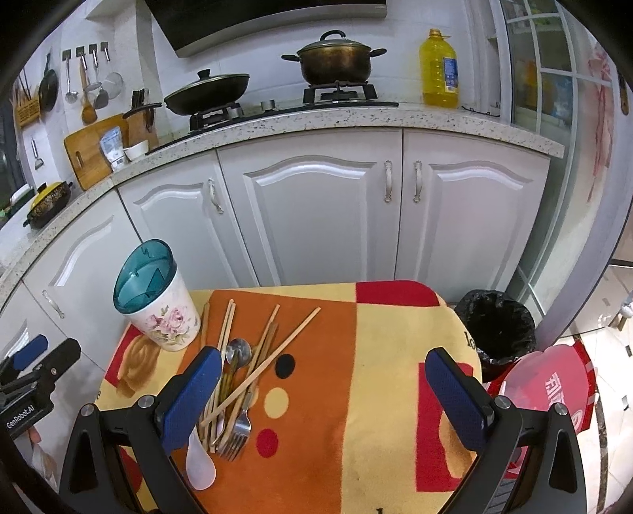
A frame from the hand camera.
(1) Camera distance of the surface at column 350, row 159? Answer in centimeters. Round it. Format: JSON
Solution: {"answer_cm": 50}
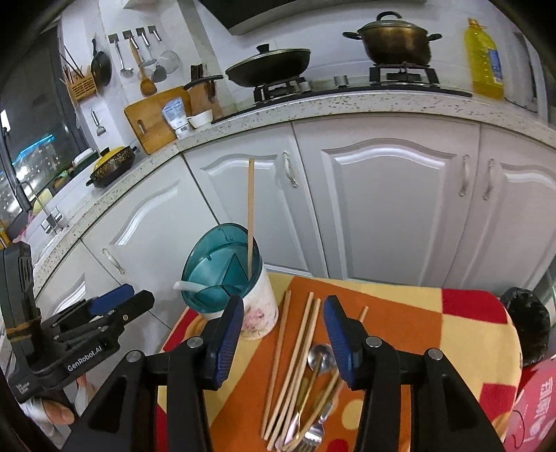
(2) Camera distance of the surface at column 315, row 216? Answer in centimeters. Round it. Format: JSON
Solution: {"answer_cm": 64}
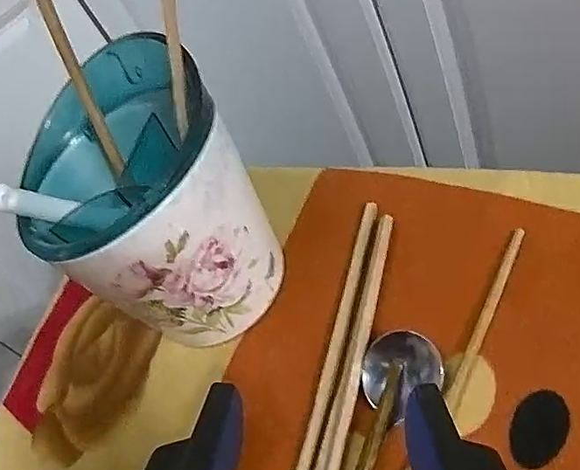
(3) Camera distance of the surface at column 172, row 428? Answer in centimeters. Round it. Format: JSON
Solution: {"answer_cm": 28}
